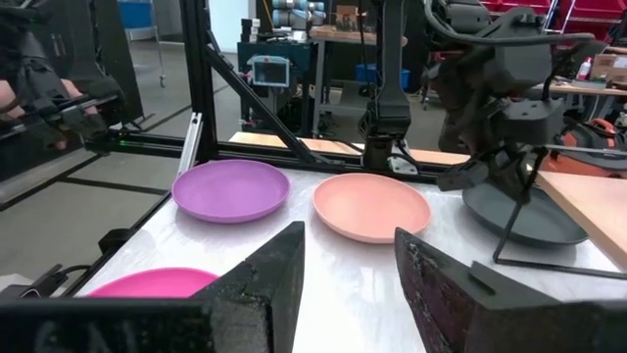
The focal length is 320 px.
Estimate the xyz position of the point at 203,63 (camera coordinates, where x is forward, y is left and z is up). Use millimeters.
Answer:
(570, 201, 207)

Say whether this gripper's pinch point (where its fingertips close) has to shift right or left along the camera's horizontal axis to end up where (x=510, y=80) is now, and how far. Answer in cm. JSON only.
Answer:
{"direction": "right", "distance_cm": 17.9}

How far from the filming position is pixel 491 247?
1.539 ft

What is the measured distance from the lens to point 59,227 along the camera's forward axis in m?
1.671

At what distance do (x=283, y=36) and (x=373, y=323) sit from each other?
241.2 cm

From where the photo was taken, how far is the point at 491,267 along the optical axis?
43.4cm

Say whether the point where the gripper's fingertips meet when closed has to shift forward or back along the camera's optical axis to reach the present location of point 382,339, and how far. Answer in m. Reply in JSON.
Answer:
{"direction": "forward", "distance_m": 0.219}

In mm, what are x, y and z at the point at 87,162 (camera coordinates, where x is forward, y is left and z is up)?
(2341, 1692, 115)

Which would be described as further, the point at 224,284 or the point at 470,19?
the point at 470,19

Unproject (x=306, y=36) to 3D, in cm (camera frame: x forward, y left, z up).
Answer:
(239.5, 6.5, 106.7)

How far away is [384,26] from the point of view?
543mm

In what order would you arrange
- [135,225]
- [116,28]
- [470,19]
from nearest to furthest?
[470,19]
[135,225]
[116,28]

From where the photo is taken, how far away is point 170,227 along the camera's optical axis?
462 millimetres

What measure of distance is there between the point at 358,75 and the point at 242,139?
2.795 m

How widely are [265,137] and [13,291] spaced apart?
0.548 m

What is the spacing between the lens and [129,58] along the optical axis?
281.8 centimetres

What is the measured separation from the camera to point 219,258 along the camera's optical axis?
415 mm

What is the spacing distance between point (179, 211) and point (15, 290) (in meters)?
0.220

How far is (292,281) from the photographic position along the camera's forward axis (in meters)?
0.081

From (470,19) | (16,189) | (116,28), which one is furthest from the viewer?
(116,28)

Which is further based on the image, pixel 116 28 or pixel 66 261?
pixel 116 28

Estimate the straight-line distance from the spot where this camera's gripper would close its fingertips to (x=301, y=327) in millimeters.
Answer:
267

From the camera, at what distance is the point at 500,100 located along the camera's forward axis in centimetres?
34.7

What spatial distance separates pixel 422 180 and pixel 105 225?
5.759ft

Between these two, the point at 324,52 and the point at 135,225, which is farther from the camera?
the point at 324,52

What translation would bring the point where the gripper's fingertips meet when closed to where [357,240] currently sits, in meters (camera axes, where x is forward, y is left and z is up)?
(0.355, -0.051, -0.074)

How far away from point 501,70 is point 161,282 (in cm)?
41.5
